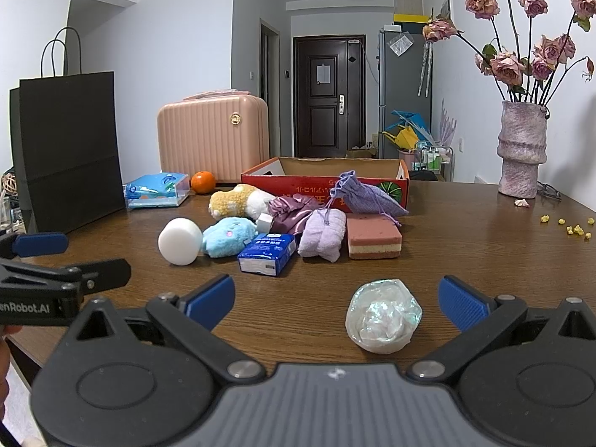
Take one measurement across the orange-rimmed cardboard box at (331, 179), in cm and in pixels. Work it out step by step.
Physical size ≈ 32.7 cm
Edges: (241, 174), (408, 184)
Size in the image = sqrt((408 - 241)^2 + (184 - 174)^2) = 167 px
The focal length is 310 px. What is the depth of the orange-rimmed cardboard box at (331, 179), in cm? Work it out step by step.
Depth = focal length * physical size / size in the image = 310 * 32.7 / 167 = 60.7 cm
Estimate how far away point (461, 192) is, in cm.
74.4
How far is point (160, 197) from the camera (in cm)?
61.9
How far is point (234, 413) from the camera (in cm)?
4.2
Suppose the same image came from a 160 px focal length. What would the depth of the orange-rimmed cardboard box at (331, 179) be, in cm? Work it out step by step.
Depth = focal length * physical size / size in the image = 160 * 32.7 / 167 = 31.3 cm
